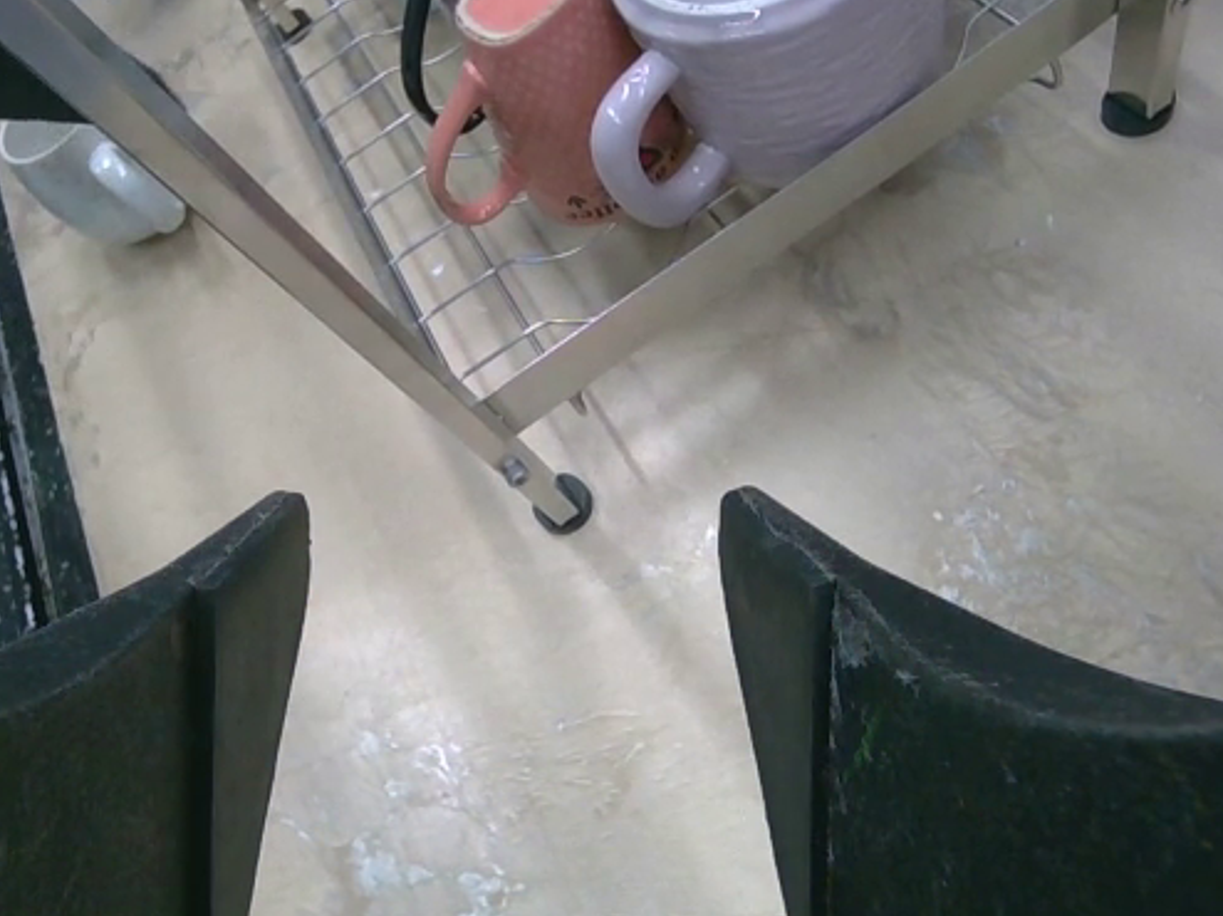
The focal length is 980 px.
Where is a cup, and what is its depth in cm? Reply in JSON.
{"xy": [786, 21], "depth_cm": 27.5}
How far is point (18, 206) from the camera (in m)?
0.665
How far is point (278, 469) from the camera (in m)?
0.464
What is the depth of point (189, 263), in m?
0.559
